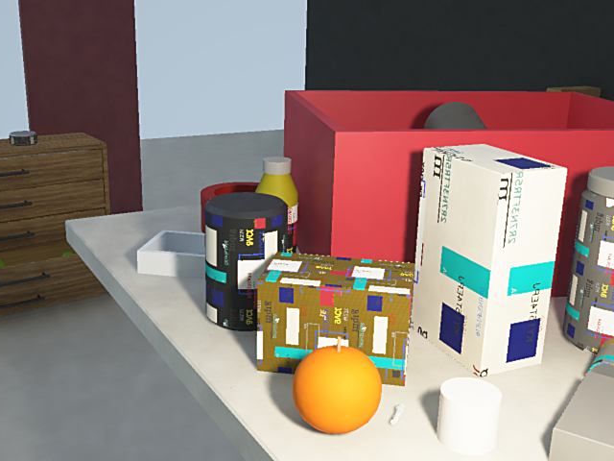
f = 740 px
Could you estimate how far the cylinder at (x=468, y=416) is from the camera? about 48.2 cm
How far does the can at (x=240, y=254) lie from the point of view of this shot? about 63.4 cm
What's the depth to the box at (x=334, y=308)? about 56.4 cm
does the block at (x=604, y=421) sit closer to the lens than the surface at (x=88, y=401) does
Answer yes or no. yes
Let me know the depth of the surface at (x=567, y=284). about 75.5 cm
